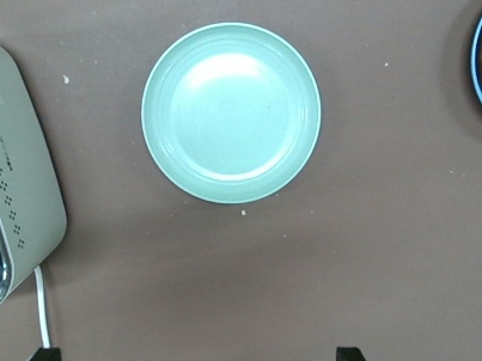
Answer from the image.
The blue plate located at column 230, row 105 is approximately 0.199 m in width.
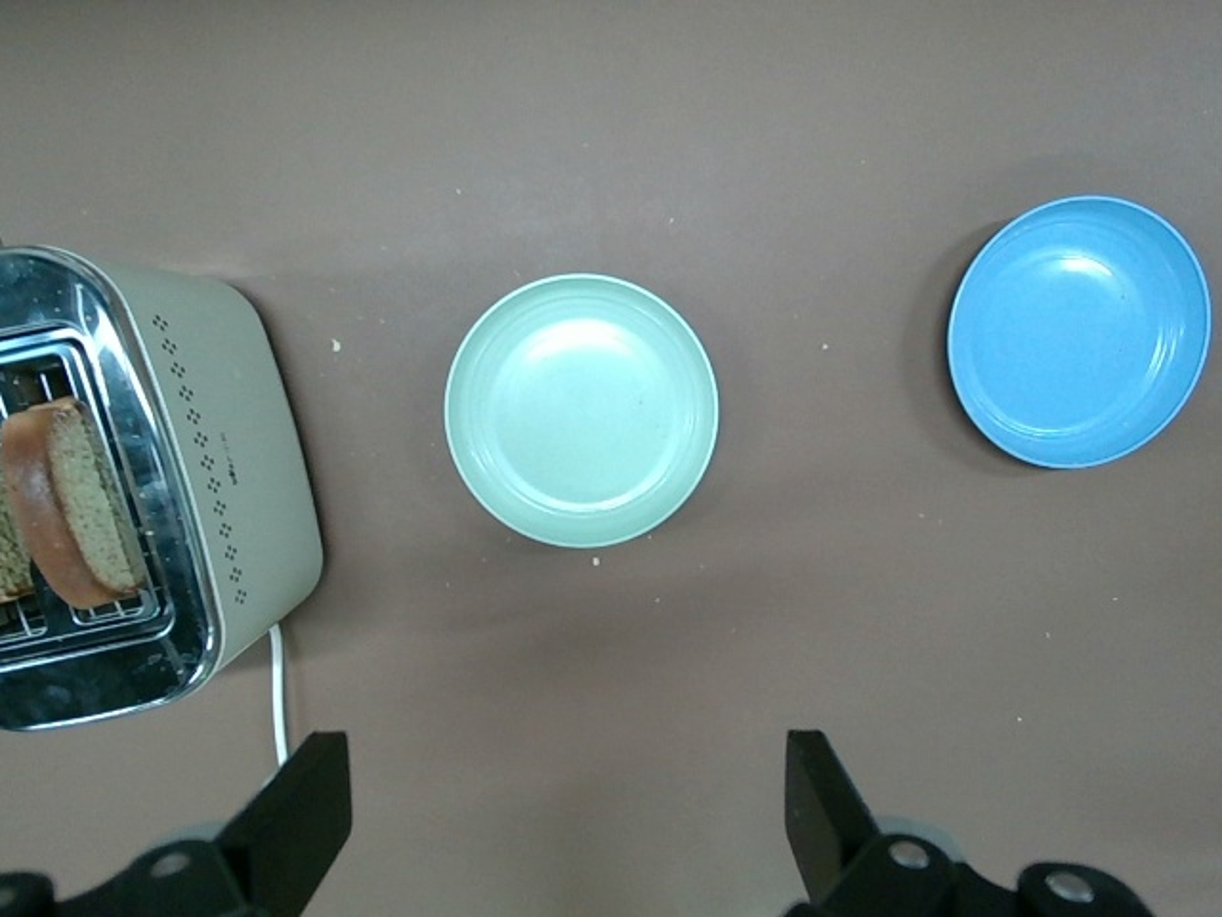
The smooth mint-green plate located at column 583, row 386 is approximately 0.198 m in width.
